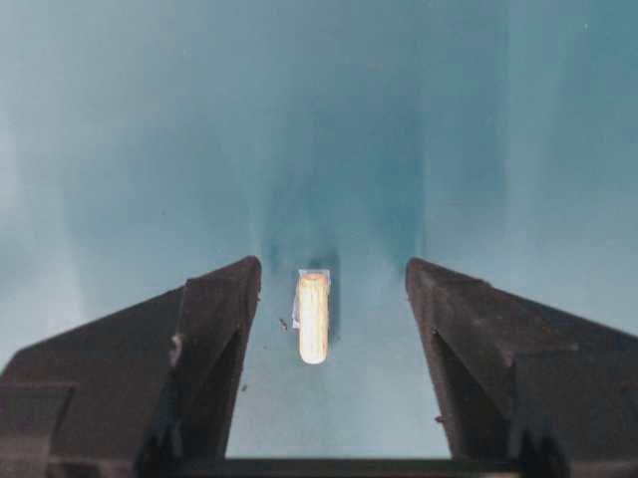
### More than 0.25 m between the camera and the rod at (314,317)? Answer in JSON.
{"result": false}

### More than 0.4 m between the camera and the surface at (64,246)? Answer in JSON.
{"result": false}

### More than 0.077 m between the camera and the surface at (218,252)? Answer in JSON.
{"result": true}

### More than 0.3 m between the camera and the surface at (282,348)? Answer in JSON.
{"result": false}

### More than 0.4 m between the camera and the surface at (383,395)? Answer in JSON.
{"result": false}

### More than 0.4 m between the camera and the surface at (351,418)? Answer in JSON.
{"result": false}

